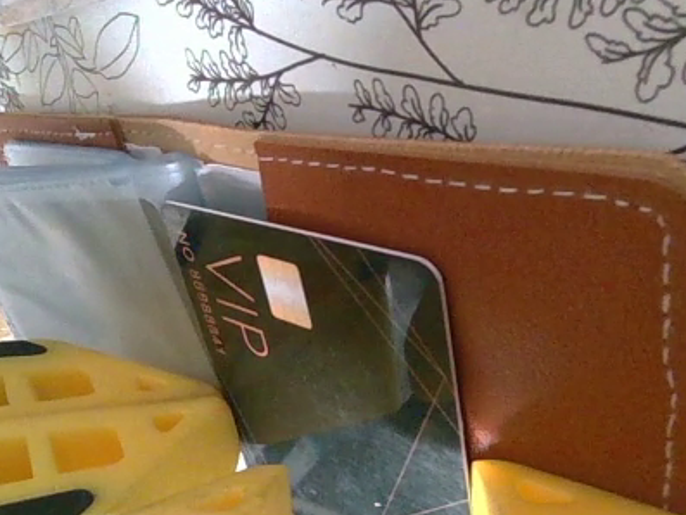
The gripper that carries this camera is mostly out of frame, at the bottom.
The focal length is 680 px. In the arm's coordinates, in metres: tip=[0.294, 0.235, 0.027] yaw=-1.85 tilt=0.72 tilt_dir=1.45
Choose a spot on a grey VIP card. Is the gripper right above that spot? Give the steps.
Grey VIP card: pixel (325, 336)
Where the gripper would land: (411, 461)
Gap right in the picture: about -0.015 m
Gap up in the picture: about 0.016 m
Picture right, in the arm's axes = (cos(yaw), sin(yaw)) = (cos(-1.85), sin(-1.85)) = (-0.276, -0.961)
Picture up, in the arm's axes = (-sin(yaw), cos(yaw)) = (0.961, -0.276)
Move = gap right * picture right + gap up * picture up = -0.015 * (-0.276, -0.961) + 0.016 * (0.961, -0.276) = (0.020, 0.010) m
New position = tip + move = (0.294, 0.235) + (0.020, 0.010) = (0.314, 0.245) m
Distance to move = sqrt(0.020^2 + 0.010^2) = 0.022 m
Lined up (within 0.02 m)? 0.022 >= 0.02, so no
